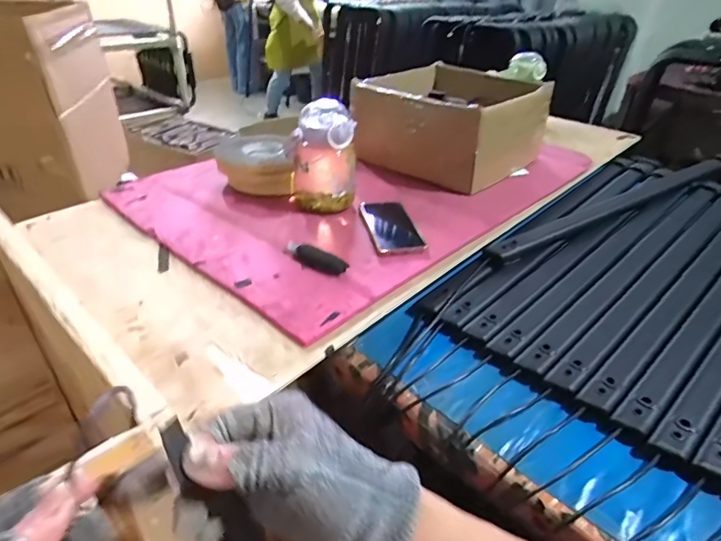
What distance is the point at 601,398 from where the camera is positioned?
0.535 m

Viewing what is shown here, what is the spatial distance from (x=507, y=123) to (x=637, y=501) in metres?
0.740

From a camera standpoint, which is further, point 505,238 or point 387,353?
point 505,238

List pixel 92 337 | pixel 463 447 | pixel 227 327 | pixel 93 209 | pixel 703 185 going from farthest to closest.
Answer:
pixel 703 185 > pixel 93 209 > pixel 227 327 > pixel 463 447 > pixel 92 337

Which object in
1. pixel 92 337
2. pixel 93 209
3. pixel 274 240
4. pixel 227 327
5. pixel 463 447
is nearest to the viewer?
pixel 92 337

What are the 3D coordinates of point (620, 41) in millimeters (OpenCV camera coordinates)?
(1145, -1010, 2041)

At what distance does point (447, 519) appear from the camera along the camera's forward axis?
26.8 cm

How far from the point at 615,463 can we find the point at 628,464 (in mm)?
14

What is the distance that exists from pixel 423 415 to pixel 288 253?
0.309 metres

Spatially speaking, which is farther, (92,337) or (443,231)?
(443,231)

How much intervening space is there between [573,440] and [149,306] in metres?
0.544

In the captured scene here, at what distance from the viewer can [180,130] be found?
7.941 ft

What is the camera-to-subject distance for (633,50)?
7.726ft

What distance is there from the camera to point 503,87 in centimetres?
99.2

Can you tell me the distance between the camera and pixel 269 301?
0.603 meters

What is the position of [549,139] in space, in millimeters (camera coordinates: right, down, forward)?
(524, -364, 1286)

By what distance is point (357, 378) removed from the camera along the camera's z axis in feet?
1.987

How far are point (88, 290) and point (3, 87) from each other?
67.3 cm

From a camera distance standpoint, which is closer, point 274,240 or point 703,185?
point 274,240

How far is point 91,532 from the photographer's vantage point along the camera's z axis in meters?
0.214

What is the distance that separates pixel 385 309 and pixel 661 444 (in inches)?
13.32

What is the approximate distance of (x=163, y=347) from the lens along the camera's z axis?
0.543 m

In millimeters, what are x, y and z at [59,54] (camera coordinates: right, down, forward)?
(-691, -496, 1062)
